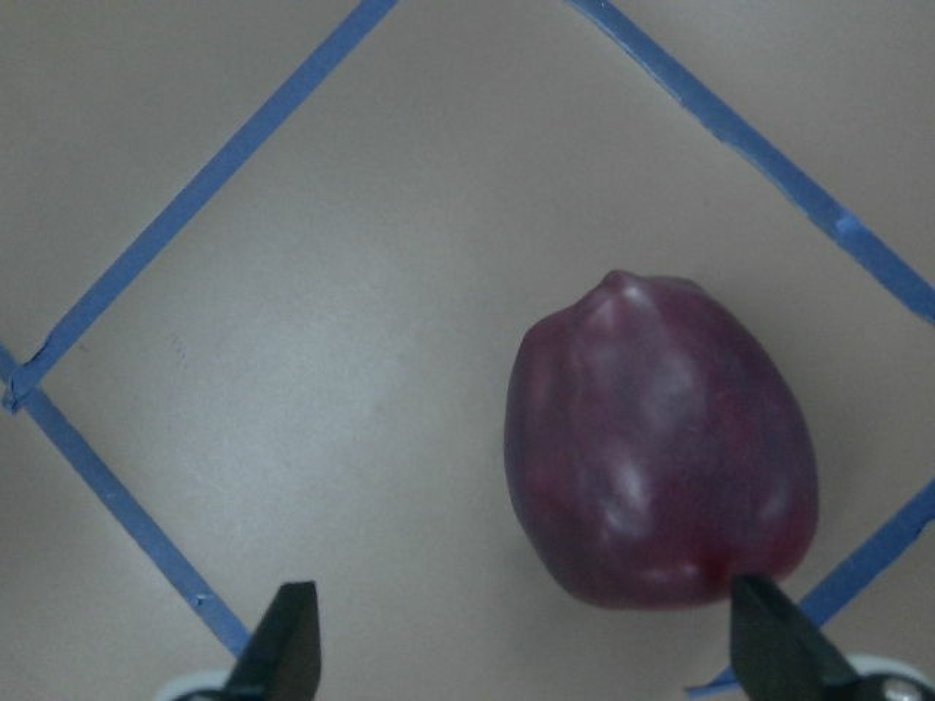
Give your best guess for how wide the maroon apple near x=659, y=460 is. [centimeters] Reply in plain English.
From the image, the width of the maroon apple near x=659, y=460 is estimated at 8.1 cm.
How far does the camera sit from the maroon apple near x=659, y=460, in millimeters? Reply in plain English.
Measured from the camera, the maroon apple near x=659, y=460 is 171 mm away.
